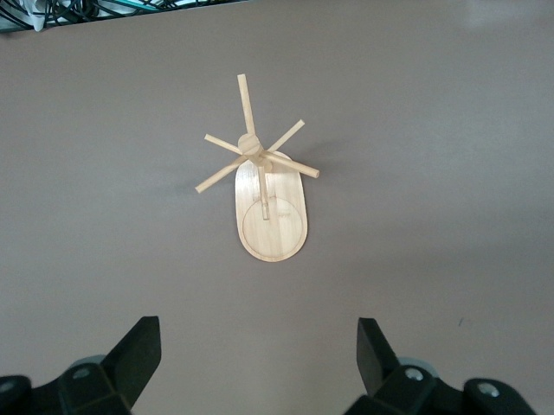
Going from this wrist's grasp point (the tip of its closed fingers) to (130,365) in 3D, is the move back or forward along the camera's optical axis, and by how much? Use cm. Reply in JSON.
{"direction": "back", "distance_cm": 4.3}

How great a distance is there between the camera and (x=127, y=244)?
0.687m

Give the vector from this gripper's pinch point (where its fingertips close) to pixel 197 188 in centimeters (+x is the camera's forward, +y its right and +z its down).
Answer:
(26.0, -9.3, -9.0)

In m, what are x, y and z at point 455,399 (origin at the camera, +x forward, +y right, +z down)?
(0.100, 0.053, 0.057)

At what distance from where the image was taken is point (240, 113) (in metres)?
0.670

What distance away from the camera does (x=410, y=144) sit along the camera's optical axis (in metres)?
0.661

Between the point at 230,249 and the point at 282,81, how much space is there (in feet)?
1.154

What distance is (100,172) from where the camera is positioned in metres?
0.682

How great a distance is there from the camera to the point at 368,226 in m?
0.670

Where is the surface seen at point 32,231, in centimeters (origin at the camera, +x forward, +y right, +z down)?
(69.1, -51.4, 4.2)

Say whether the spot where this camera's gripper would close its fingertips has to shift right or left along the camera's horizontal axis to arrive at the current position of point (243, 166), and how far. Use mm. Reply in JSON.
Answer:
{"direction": "left", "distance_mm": 61}

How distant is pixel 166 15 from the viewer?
26.29 inches

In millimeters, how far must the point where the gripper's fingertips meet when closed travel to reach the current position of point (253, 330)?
554

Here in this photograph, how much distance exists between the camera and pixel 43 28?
0.678 m

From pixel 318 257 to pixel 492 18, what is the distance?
1.891ft

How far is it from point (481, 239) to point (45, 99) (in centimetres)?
92.6

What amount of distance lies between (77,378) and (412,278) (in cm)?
66.2

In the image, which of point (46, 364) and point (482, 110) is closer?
point (482, 110)

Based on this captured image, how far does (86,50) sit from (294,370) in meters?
0.778

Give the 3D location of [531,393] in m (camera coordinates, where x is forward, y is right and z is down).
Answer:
(0.670, 0.506, 0.367)

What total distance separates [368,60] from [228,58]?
27.8cm

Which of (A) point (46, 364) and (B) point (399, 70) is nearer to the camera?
(B) point (399, 70)

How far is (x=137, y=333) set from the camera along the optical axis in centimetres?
13.1

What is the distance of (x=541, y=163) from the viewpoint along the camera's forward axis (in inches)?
25.75
